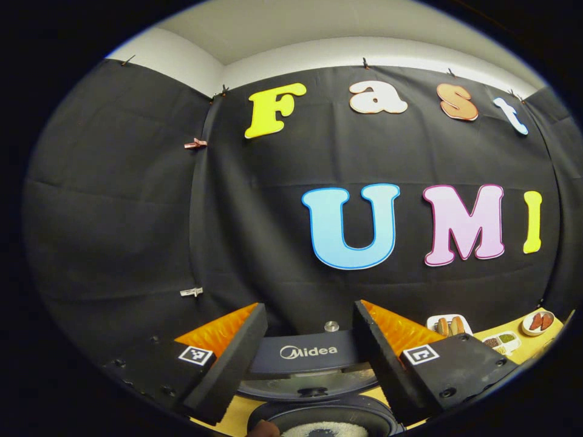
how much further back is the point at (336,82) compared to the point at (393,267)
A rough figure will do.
146 millimetres

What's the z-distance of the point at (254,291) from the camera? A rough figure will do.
683 millimetres

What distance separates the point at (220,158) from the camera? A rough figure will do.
795 millimetres

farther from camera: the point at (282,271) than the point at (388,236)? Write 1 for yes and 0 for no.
1

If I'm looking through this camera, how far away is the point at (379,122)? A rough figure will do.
598 millimetres

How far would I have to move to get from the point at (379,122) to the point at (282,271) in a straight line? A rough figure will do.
722 millimetres

